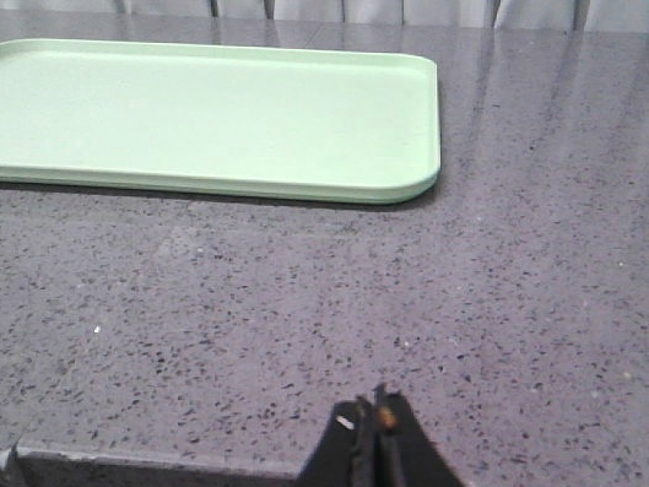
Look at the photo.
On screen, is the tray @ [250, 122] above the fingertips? Yes.
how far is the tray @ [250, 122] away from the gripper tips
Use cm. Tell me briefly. From the fingertips, the distance to the tray @ [250, 122] comes to 32.4 cm.
